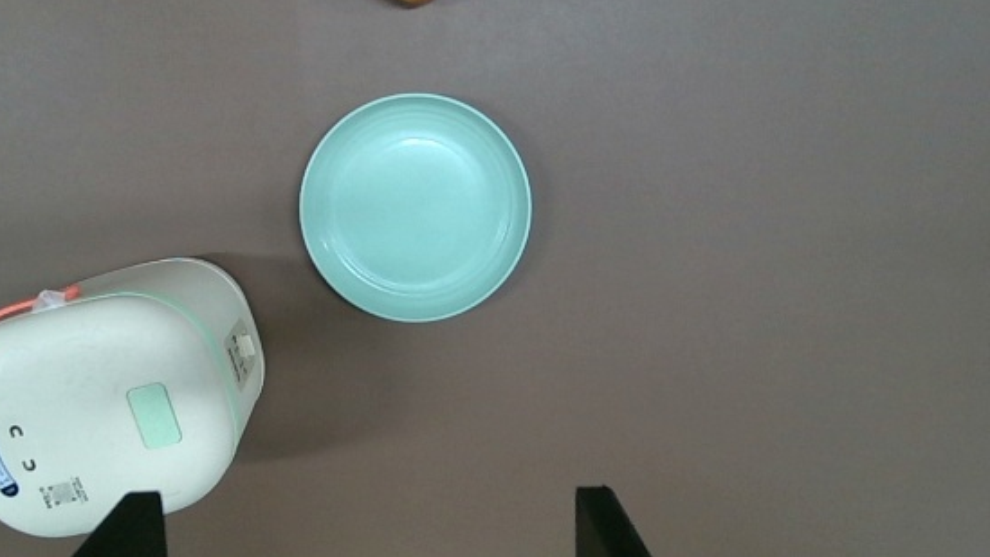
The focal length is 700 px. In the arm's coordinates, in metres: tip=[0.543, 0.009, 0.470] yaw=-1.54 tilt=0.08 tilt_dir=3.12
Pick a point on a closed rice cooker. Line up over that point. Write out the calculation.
Closed rice cooker: at (107, 395)
Going straight down, the gripper lands at: (414, 193)
Gap right in the image ≈ -0.202 m
Gap up in the image ≈ -0.106 m
Image right, in the arm's axes = (cos(yaw), sin(yaw)) = (cos(-1.54), sin(-1.54)) = (0.031, -1.000)
Image up, in the arm's axes = (-sin(yaw), cos(yaw)) = (1.000, 0.031)
Move = gap right · image right + gap up · image up = -0.202 · (0.031, -1.000) + (-0.106) · (1.000, 0.031) = (-0.112, 0.199) m
New position = tip + move = (0.543, 0.009) + (-0.112, 0.199) = (0.431, 0.208) m
Distance to move = √((-0.112)² + 0.199²) = 0.228 m
Lined up to begin with (within 0.02 m)? 0.228 ≥ 0.02, so no
